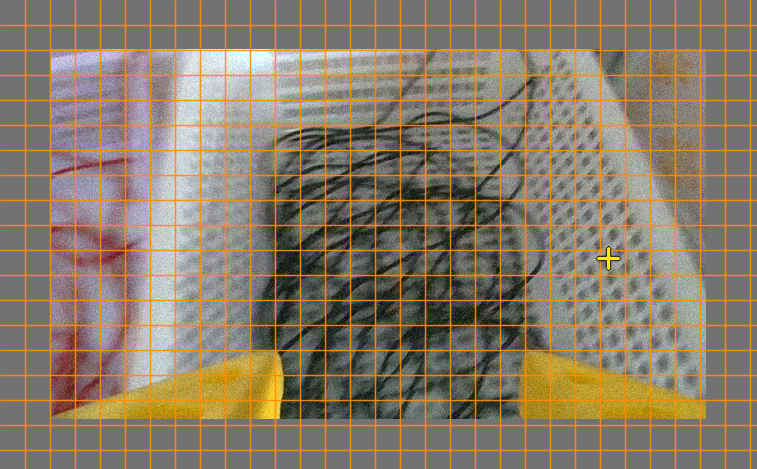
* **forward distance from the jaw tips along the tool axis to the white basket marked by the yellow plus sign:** 17.7 cm.
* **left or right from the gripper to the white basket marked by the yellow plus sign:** Right.
